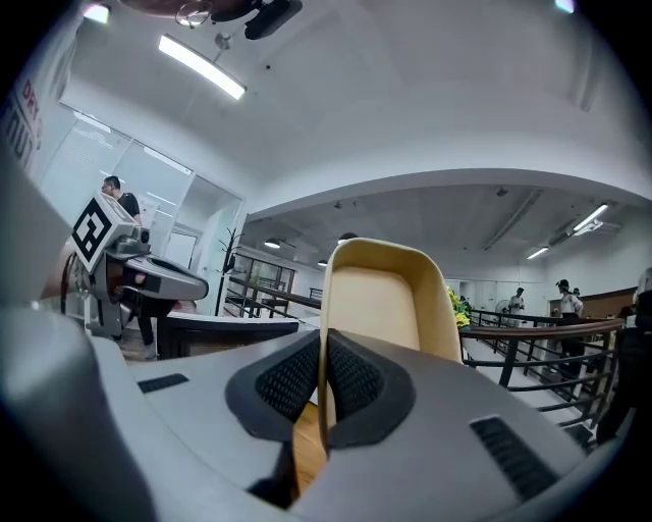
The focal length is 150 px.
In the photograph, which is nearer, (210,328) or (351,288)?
(351,288)

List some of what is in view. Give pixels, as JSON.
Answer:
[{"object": "thin beige wall", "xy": [326, 303]}]

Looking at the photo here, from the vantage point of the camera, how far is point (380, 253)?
0.155 m

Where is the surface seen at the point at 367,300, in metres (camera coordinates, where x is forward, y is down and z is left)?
(0.152, 0.042, -0.040)

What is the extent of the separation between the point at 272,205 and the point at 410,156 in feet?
6.320

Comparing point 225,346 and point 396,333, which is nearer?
point 396,333

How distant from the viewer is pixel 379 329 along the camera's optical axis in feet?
0.467

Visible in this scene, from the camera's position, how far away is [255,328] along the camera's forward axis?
0.325m

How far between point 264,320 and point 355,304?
0.296 metres

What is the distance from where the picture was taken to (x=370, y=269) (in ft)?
0.539

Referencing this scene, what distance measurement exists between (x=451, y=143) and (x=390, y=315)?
1694mm

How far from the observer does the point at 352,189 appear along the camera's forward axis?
1516 mm

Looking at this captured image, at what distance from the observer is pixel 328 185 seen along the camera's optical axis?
1.645 m

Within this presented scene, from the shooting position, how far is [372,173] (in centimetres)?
134.3

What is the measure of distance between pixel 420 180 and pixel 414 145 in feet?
1.259

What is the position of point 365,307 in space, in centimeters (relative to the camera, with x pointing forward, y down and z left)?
(14.9, 4.9, -3.8)

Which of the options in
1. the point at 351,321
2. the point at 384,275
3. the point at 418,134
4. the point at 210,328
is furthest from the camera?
the point at 418,134

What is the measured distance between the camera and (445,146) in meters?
0.974
